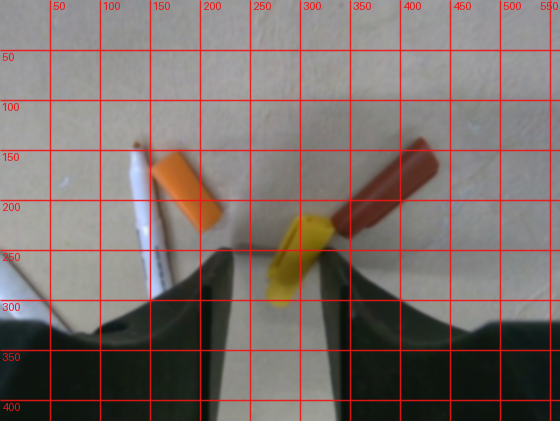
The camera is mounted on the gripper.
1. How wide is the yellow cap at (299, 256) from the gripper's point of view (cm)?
1.5 centimetres
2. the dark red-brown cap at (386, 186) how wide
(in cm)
1.3 centimetres
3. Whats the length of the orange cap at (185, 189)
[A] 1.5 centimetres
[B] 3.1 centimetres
B
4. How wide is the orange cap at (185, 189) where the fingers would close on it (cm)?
1.2 centimetres
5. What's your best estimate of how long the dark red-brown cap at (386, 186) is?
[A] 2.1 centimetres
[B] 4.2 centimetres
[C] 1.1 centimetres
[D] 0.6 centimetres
B
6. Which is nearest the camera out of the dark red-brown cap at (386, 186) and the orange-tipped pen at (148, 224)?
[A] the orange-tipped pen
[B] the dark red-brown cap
B
